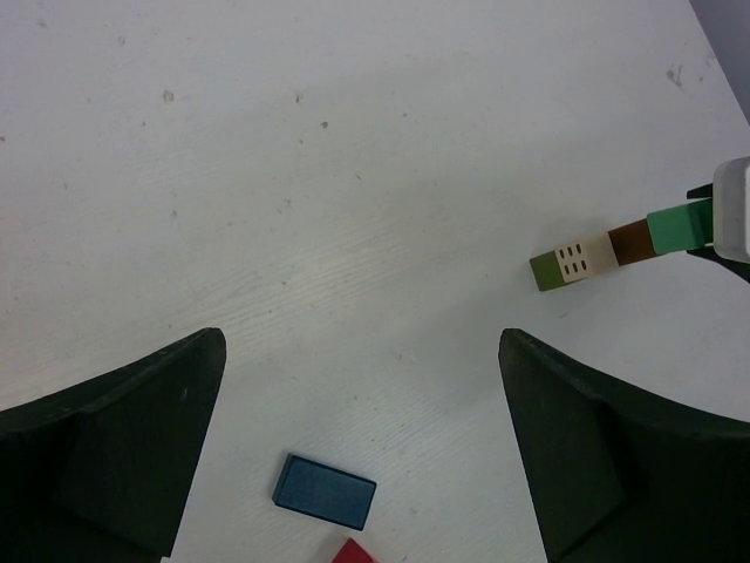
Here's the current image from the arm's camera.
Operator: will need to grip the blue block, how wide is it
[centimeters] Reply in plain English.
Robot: 3 cm, roughly.
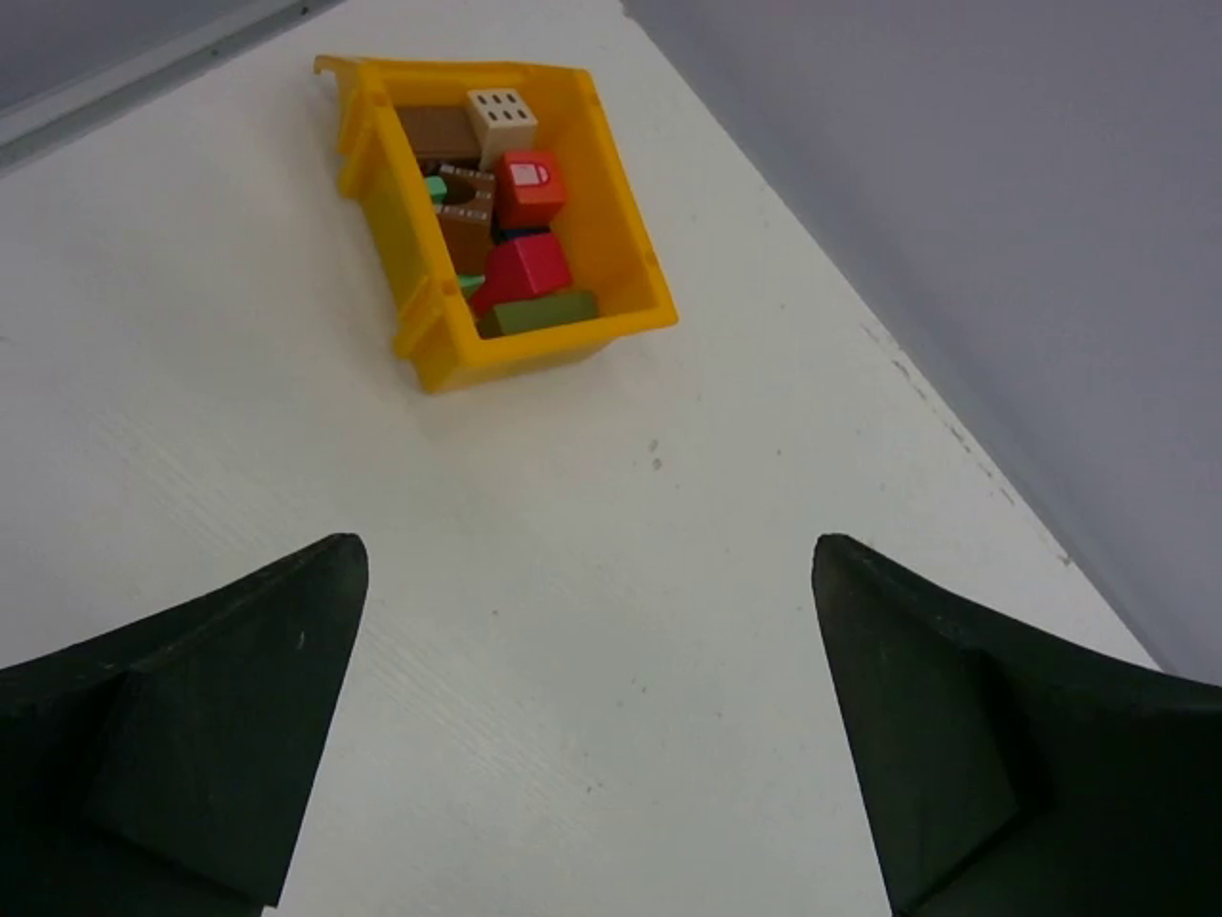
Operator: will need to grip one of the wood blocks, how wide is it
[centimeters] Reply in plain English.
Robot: 4 cm, roughly.
